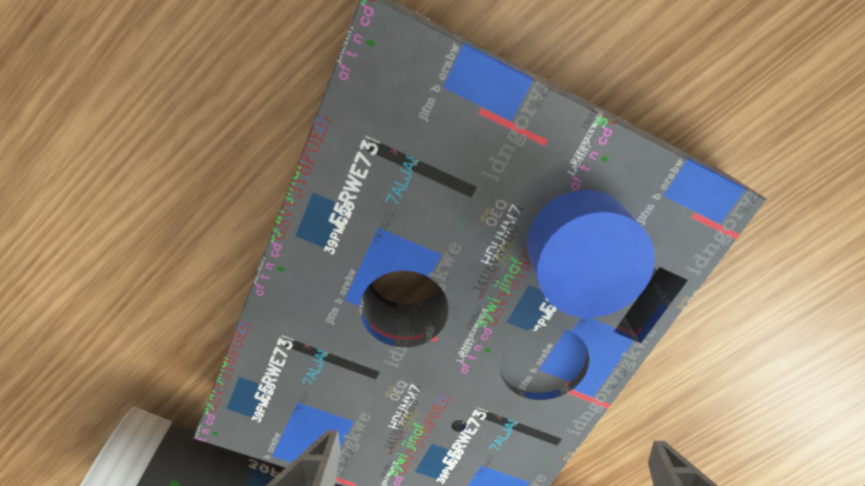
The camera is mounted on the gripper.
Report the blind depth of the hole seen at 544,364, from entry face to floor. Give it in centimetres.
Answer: ~0.4 cm.
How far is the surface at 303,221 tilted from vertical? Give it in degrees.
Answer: ~90°.
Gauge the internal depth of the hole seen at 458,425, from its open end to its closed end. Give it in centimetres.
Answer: ~0.3 cm.
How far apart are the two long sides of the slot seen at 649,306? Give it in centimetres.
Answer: ~1.1 cm.
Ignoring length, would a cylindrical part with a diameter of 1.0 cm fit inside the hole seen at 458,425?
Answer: No.
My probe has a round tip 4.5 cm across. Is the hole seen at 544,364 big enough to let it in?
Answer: No.
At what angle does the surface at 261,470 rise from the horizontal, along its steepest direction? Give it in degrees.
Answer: ~74°.
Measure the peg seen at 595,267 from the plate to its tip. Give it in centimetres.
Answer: ~1.8 cm.
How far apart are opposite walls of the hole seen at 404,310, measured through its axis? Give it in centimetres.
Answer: ~2.7 cm.
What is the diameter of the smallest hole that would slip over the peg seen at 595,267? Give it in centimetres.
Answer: ~3.1 cm.
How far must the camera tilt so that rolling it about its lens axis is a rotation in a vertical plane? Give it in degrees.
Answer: ~66°.
